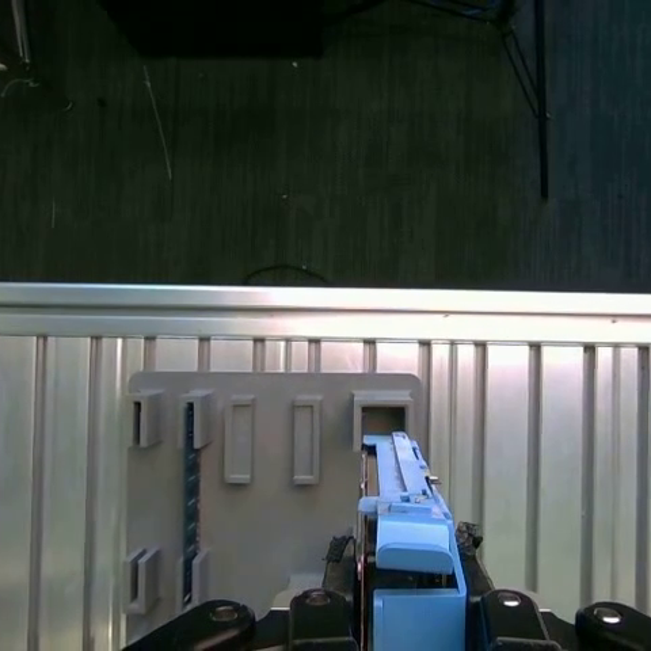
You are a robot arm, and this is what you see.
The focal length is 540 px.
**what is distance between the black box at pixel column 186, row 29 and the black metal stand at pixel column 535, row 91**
It's about 74.2 centimeters.

